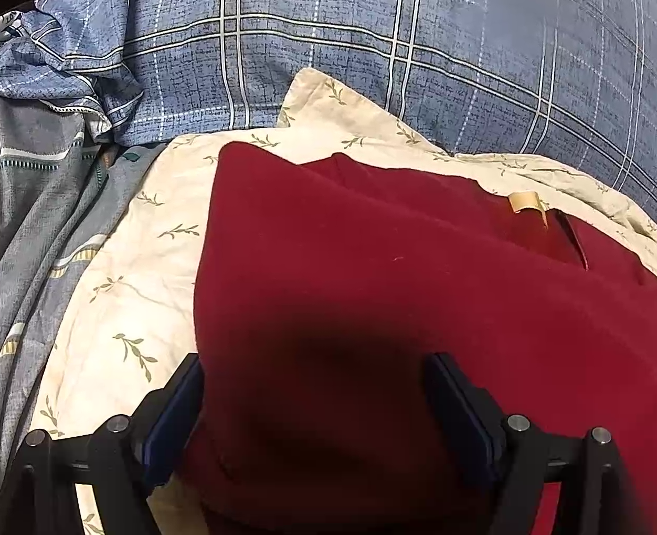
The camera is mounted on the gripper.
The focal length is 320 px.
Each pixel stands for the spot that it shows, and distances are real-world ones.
How far is the spot at [564, 247] to the spot at [188, 395]?
=> About 0.256 m
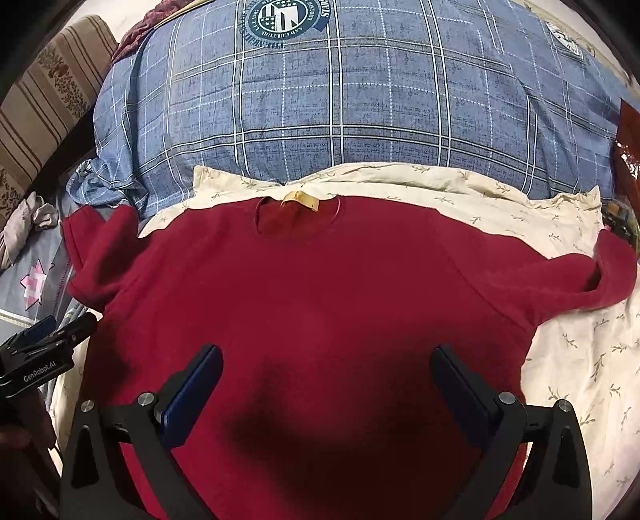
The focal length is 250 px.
How far is the spot at [322, 80] to the spot at [257, 314]?
=> About 0.332 m
